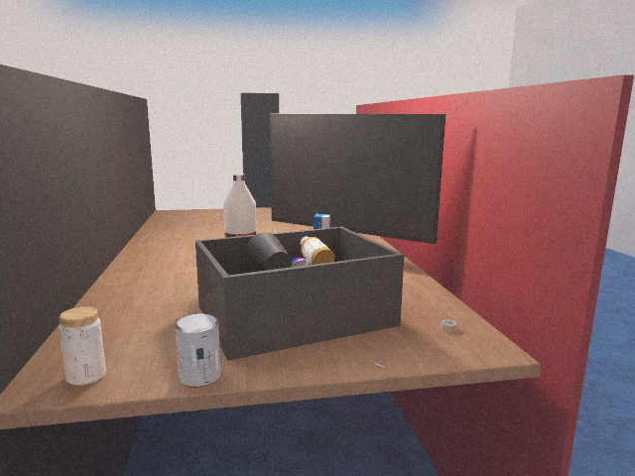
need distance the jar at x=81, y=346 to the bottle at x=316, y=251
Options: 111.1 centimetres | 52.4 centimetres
52.4 centimetres
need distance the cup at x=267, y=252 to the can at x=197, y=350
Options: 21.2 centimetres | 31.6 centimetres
31.6 centimetres
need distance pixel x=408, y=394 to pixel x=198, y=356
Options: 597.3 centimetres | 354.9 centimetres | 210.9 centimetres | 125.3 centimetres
125.3 centimetres
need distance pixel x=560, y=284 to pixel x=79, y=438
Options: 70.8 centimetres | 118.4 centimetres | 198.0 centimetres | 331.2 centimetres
118.4 centimetres
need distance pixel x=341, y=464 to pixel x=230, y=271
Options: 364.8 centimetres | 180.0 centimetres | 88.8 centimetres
88.8 centimetres
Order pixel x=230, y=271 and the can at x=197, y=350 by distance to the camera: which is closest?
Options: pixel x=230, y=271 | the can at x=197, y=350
the can at x=197, y=350
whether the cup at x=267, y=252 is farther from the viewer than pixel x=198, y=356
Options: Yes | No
Yes
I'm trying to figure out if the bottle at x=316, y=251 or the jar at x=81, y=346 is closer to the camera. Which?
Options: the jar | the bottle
the jar
